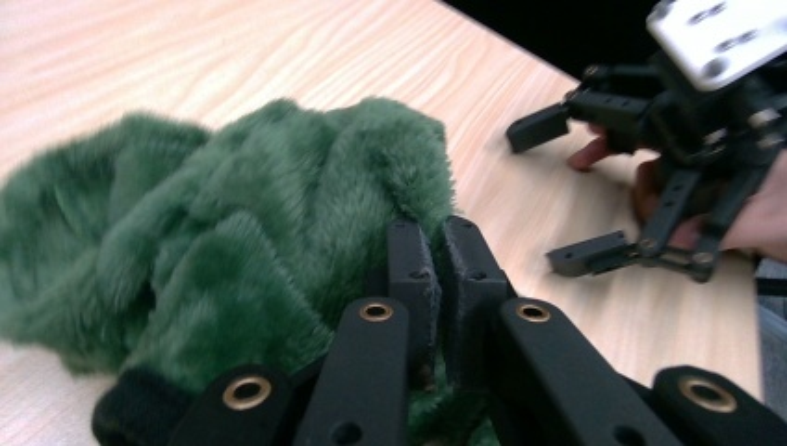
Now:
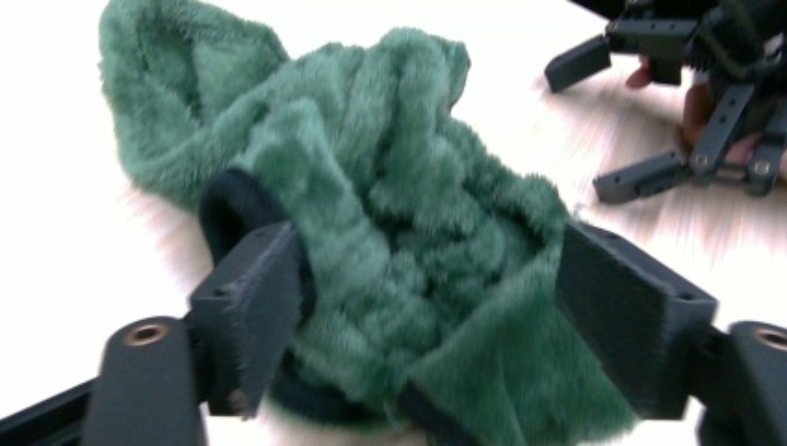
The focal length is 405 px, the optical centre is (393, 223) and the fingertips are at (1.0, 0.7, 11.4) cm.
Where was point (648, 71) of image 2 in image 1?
[605, 140]
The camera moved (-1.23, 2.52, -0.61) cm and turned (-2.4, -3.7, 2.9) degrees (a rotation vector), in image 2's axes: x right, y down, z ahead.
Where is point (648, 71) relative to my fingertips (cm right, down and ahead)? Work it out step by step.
Same point in image 1: (605, 140)
Lens distortion: small
Corrected for the turn = (605, 140) rotated by (2.4, 3.7, -2.9) degrees = (637, 107)
Parallax in y = 107 − 71 = 36 px
Pixels from centre = 107 − 223 = -116 px
Depth = (focal length × move down − pixels from centre × move ahead) ÷ parallax = (405 × 2.52 − (-116) × (-0.61)) ÷ 36 = (1020.6 − 70.76) ÷ 36 = 949.84 ÷ 36 = 26.4 cm
Right of the camera ≈ 16.8 cm
Down from the camera ≈ -10.0 cm
From the fingertips = (right, down, depth) − fingertips = (16.8, -10.0, 26.4) − (1.0, 0.7, 11.4) = (15.8, -10.7, 15.0) cm
Between the fingers? no
